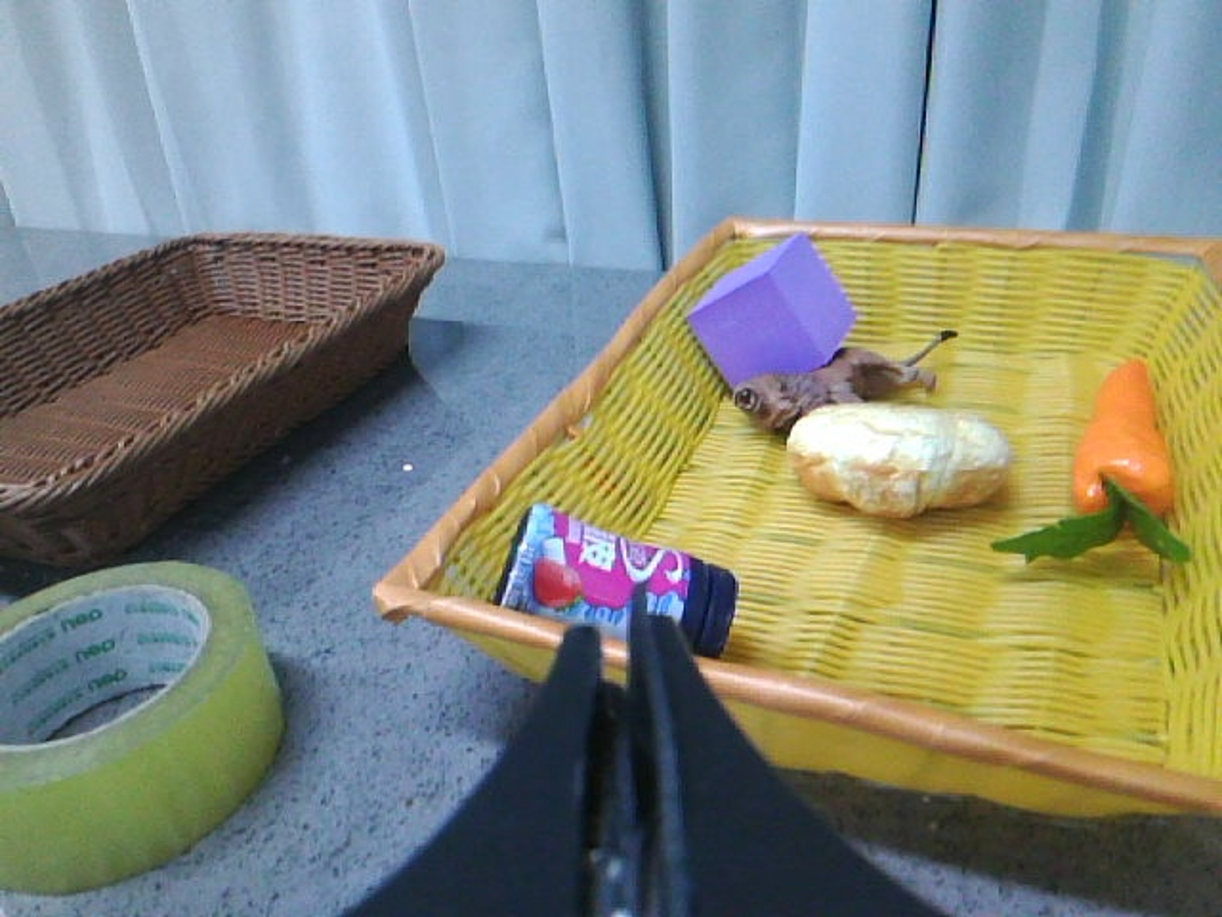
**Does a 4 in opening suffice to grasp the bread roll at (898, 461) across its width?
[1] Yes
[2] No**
1

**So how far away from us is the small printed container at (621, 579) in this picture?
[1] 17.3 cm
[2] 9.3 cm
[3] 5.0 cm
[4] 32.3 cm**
4

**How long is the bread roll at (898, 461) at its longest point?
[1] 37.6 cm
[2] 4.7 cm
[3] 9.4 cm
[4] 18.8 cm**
3

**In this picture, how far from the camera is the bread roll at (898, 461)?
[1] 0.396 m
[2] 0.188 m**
1

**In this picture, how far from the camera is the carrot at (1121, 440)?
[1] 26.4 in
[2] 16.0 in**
2

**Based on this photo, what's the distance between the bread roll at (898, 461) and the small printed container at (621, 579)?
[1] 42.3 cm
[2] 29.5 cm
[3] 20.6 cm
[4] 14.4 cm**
4

